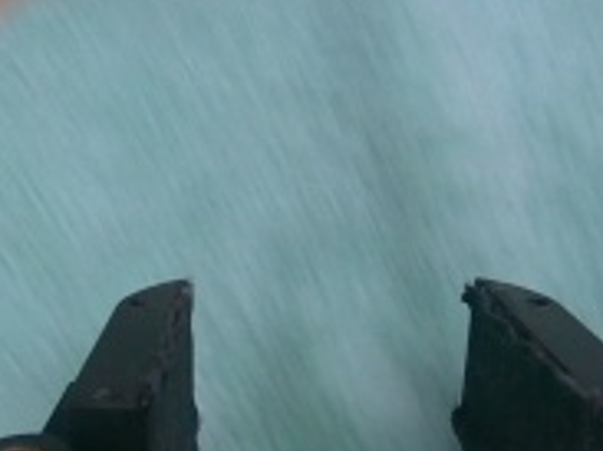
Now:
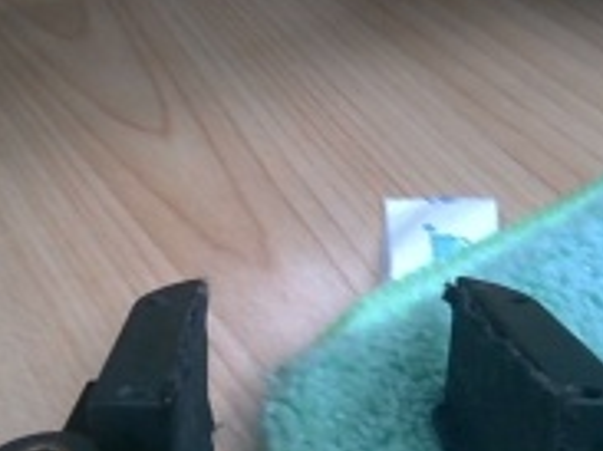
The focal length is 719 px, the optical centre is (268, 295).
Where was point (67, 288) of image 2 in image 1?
out of view
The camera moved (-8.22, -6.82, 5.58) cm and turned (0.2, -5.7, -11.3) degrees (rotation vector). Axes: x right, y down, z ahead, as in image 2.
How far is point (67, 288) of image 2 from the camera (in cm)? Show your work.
In image 1: out of view, so can't triangulate
Depth ~ 12.9 cm
